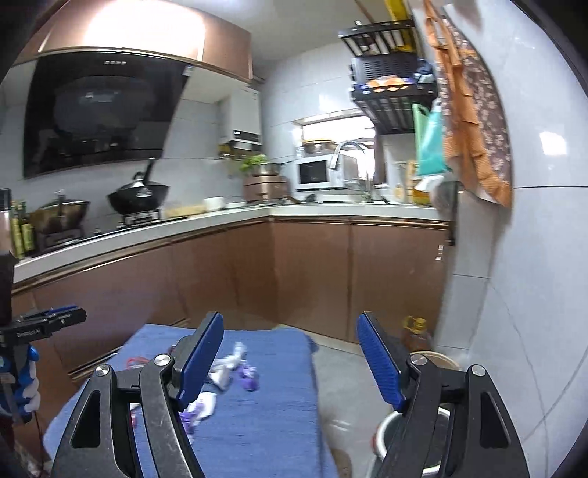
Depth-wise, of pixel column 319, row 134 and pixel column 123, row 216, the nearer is pixel column 123, row 216.
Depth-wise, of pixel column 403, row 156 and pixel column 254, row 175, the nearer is pixel column 403, row 156.
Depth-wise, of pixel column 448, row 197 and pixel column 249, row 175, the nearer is pixel column 448, row 197.
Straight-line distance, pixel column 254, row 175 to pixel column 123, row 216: 0.97 meters.
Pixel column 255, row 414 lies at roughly 0.36 meters from the camera.
